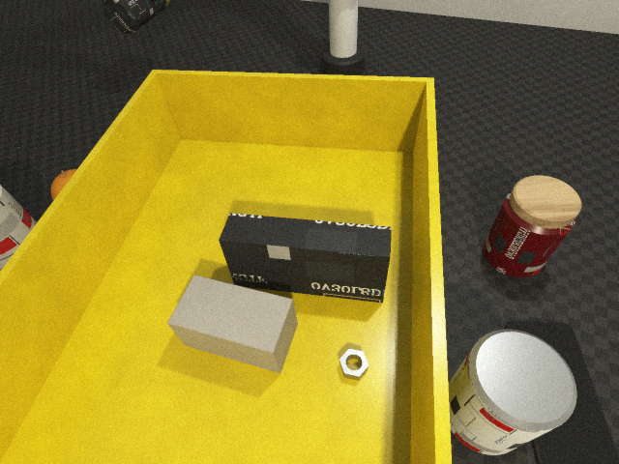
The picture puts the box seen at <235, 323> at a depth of 379 millimetres.
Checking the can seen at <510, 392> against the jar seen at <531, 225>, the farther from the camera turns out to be the jar.
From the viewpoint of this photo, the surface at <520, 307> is 436 millimetres away.
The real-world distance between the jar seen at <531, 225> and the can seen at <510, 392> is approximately 184 millimetres.
